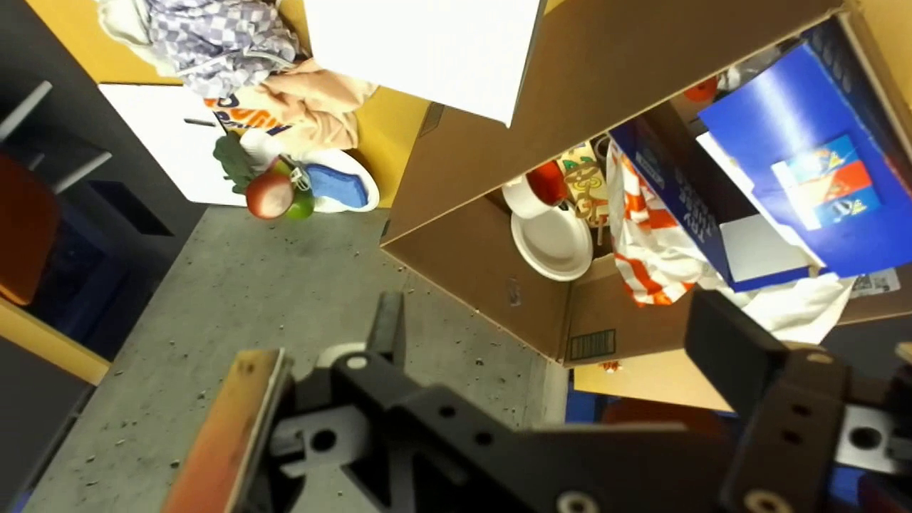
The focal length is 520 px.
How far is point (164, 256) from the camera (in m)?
3.045
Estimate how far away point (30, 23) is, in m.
1.795
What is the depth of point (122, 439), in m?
0.799
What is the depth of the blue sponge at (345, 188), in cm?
94.3
